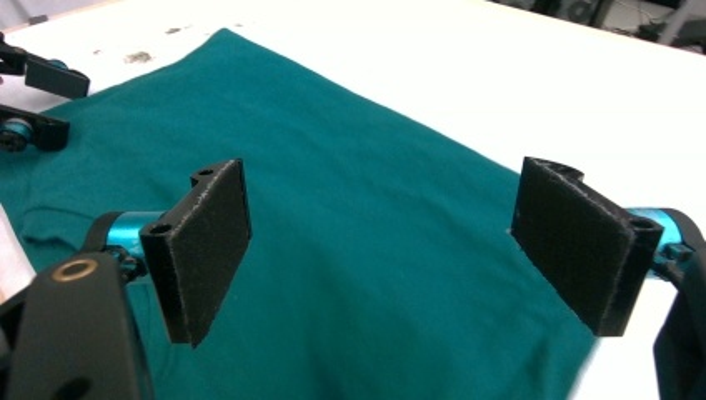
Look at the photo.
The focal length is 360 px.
From this vantage point, how far off is the spot at (49, 234), in cm? 20.2
The spot at (432, 312) — depth, in cm? 16.6
Need depth of the spot at (325, 135) from the camera. Report lengths in cm. 25.8
how far away is the spot at (157, 199) from the camera in this shot
Report lengths in cm. 21.6
Which is at less depth: the spot at (218, 322) or the spot at (533, 215)? spot at (533, 215)
